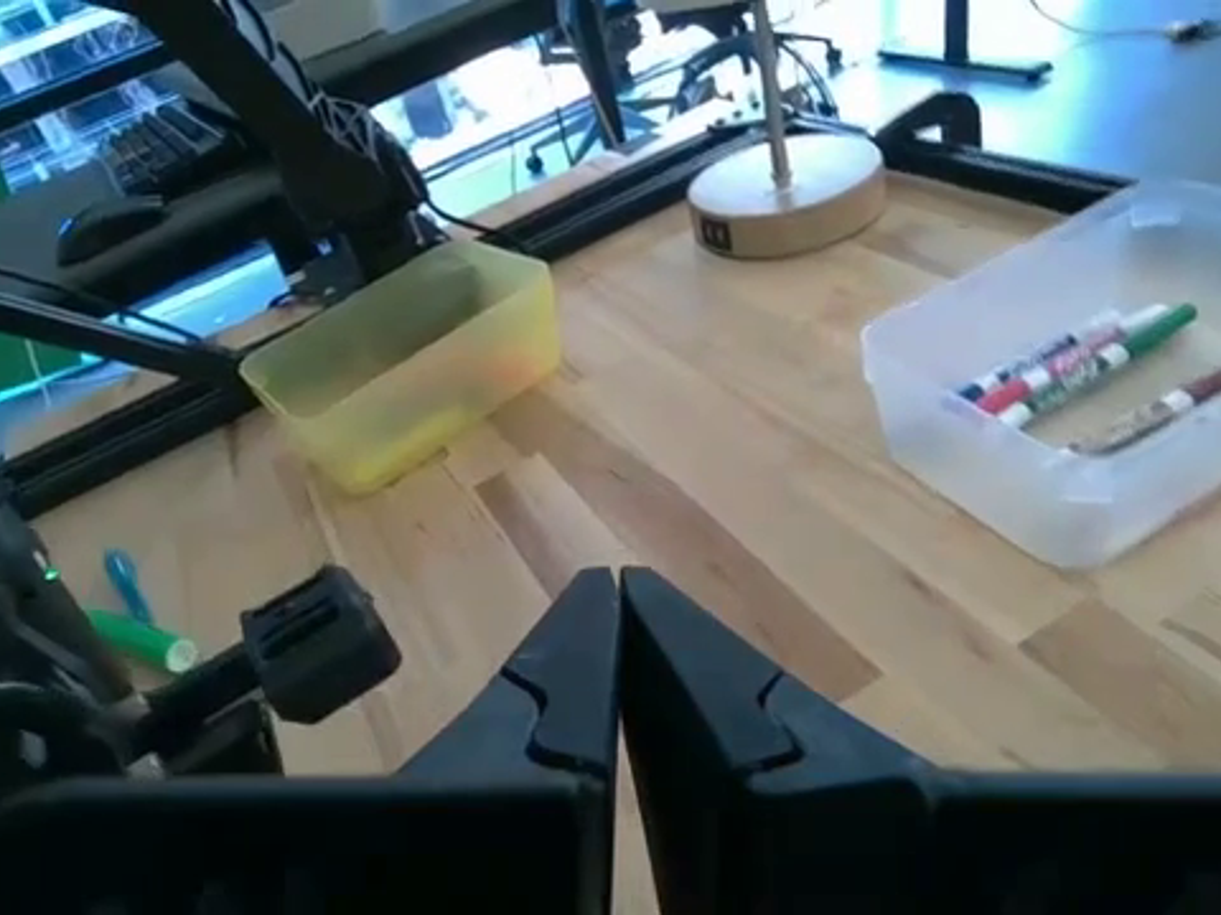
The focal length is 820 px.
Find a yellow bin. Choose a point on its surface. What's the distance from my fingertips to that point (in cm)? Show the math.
Where the fingertips would meet: pixel (626, 597), depth ≈ 10.9 cm
Yellow bin: pixel (464, 367), depth ≈ 49.9 cm
Forward = object depth - fingertip depth = 49.9 - 10.9 = 39.0 cm
Right of the fingertips ≈ -6.0 cm
Down from the fingertips ≈ -7.3 cm
Total distance = √(forward² + right² + down²) = √(39.0² + (-6.0)² + (-7.3)²) = 40.1 cm
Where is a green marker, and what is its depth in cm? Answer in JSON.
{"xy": [1153, 334], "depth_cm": 39.1}
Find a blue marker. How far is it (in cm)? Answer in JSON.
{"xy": [118, 562], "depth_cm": 50.3}
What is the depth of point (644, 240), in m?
0.665
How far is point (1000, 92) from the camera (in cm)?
285.1
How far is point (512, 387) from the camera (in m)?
0.531
